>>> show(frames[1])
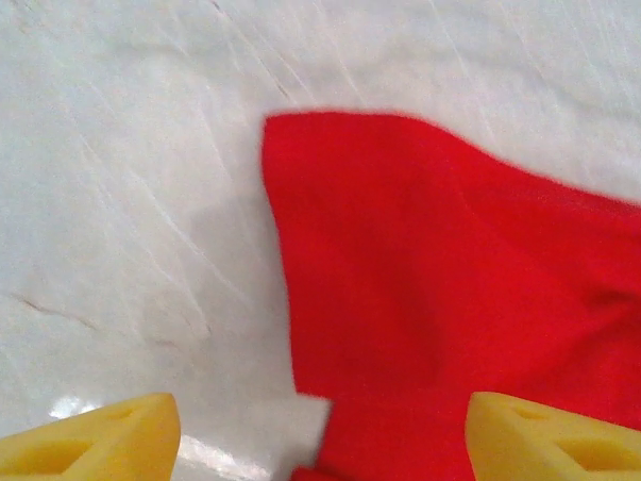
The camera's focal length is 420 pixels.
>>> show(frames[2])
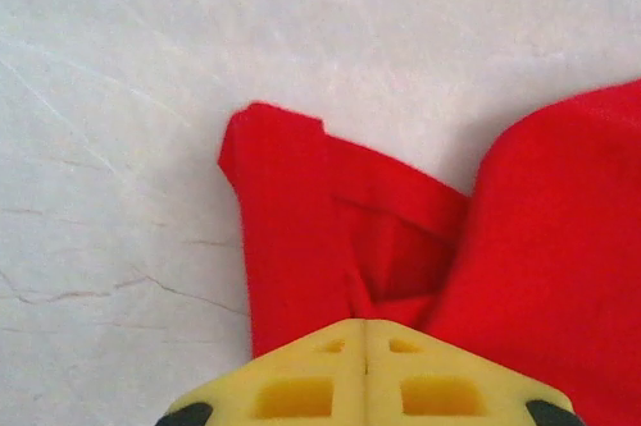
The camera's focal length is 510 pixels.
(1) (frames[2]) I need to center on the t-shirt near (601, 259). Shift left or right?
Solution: Right
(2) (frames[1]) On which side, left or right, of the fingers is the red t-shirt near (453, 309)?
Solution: Right
